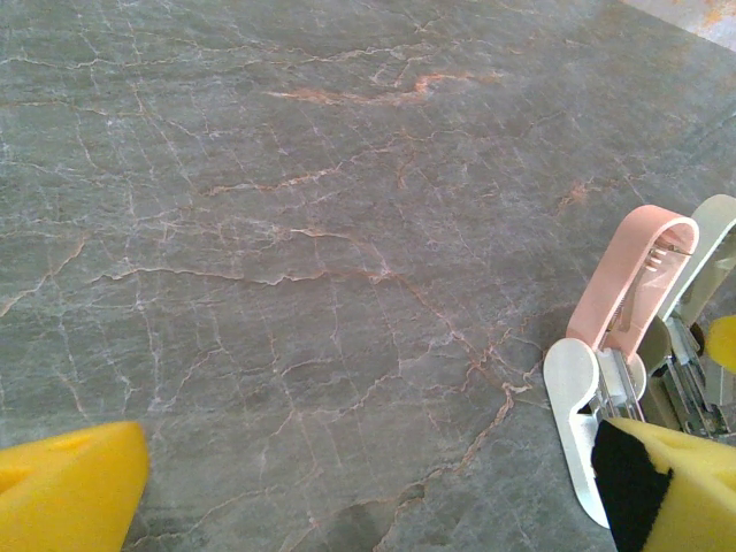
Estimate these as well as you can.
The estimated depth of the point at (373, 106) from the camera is 9.3 inches.
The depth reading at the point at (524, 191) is 9.8 inches.
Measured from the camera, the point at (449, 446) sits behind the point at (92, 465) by 2.9 inches.
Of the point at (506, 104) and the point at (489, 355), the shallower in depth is the point at (489, 355).
